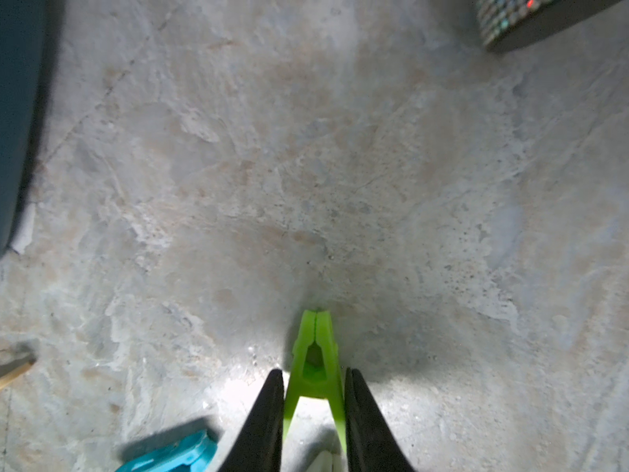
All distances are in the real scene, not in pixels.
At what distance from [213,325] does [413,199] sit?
3.36 inches

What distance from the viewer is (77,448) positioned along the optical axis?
0.376ft

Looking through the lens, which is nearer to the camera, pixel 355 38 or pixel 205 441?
pixel 355 38

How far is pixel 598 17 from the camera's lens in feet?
0.262

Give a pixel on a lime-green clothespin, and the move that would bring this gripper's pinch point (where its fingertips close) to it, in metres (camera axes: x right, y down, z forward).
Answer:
[315, 343], offset (0.003, -0.014, 0.000)

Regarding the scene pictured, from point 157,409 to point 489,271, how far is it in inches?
5.46

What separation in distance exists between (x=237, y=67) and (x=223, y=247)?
0.058m

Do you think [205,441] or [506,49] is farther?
[205,441]

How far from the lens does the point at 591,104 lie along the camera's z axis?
8.3 centimetres

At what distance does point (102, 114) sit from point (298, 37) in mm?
74

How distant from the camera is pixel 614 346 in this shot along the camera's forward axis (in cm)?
9.4

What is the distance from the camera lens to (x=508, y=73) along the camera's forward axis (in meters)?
0.083

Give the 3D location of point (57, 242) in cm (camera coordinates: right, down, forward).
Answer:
(-10.0, 0.2, 10.0)

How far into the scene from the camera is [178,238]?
97 mm

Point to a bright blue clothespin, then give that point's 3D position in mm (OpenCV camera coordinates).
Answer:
(174, 453), at (-57, 82, 106)

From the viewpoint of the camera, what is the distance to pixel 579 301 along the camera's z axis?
3.64 inches

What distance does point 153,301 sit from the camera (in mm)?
102

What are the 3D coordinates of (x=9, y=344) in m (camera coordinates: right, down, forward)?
(-0.130, 0.043, 0.108)
